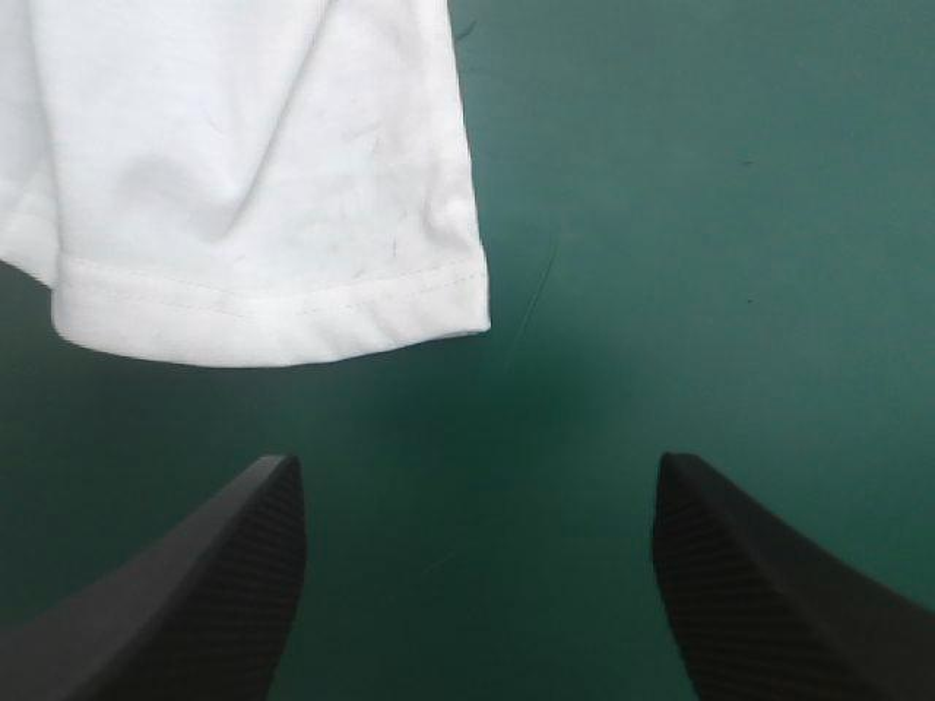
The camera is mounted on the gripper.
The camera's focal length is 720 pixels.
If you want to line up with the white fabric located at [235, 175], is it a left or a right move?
left
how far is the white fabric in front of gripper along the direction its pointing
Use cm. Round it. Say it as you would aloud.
ten centimetres
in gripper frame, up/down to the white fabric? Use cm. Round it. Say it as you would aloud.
four centimetres up
